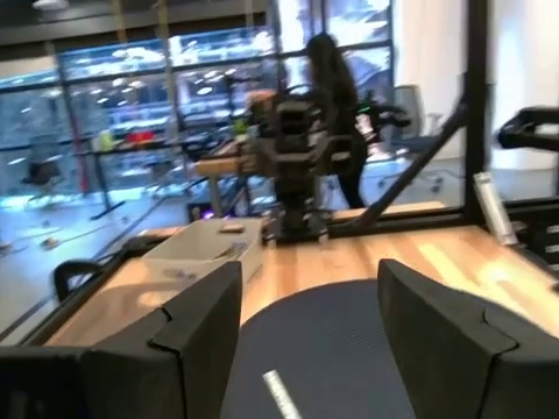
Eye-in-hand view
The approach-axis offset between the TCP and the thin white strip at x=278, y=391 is 20.8 cm.
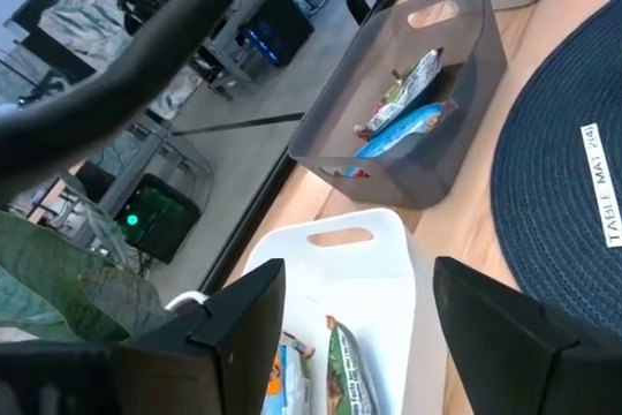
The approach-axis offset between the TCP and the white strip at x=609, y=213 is 11.5 cm.
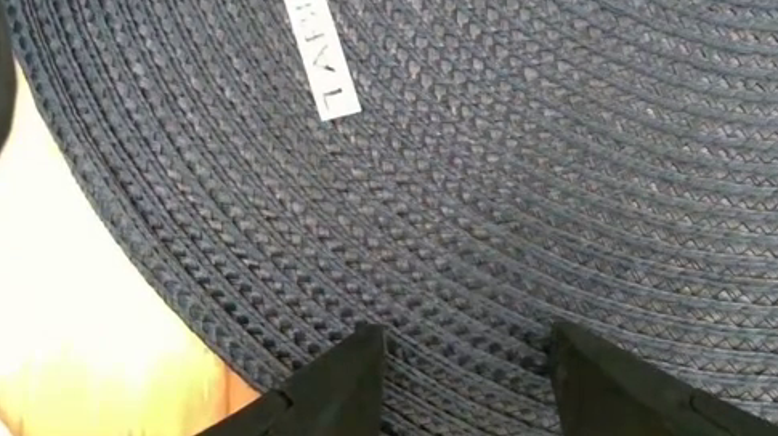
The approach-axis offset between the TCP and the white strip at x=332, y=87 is 3.0 cm.
